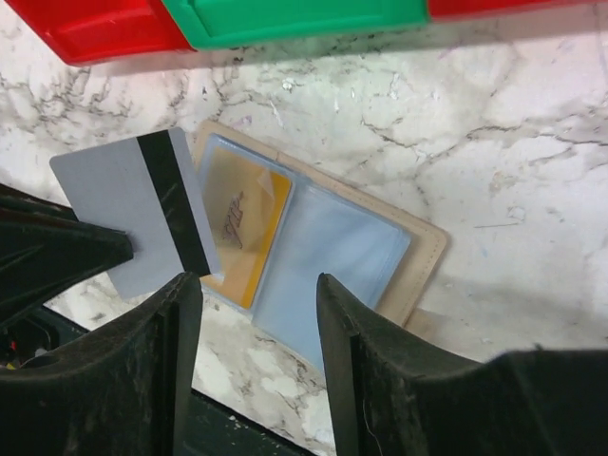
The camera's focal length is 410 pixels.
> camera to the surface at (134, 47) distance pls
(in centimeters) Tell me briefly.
It's about 23.3 cm away.
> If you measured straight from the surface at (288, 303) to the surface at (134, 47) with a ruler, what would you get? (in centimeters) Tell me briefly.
~17.4 cm
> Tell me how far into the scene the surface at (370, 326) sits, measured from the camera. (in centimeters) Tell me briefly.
Depth: 9.5 cm.
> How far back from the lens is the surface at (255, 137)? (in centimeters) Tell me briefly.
About 24.0 cm.
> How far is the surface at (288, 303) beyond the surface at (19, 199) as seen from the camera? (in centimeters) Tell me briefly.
Estimated 7.3 cm.
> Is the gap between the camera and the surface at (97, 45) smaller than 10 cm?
nope
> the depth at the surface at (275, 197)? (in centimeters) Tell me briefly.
22.6 cm or so.
